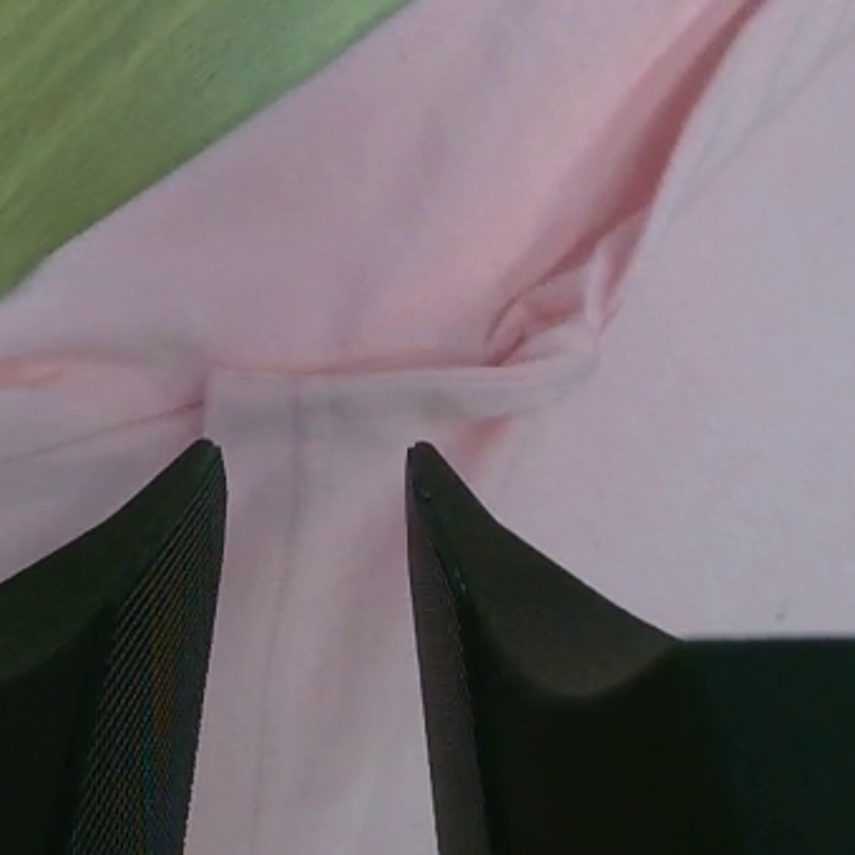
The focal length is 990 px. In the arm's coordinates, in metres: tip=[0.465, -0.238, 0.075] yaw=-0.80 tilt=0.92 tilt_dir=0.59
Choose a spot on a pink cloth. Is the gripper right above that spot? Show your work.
Pink cloth: pixel (728, 215)
Spot straight below the gripper: (268, 426)
Gap right in the picture: about 0.107 m
Gap up in the picture: about 0.045 m
Picture right, in the arm's axes = (cos(yaw), sin(yaw)) = (cos(-0.80), sin(-0.80)) = (0.697, -0.717)
Picture up, in the arm's axes = (-sin(yaw), cos(yaw)) = (0.717, 0.697)
Move = gap right * picture right + gap up * picture up = 0.107 * (0.697, -0.717) + 0.045 * (0.717, 0.697) = (0.107, -0.045) m
New position = tip + move = (0.465, -0.238) + (0.107, -0.045) = (0.572, -0.283) m
Distance to move = sqrt(0.107^2 + (-0.045)^2) = 0.116 m
Lined up (within 0.02 m)? 0.116 >= 0.02, so no
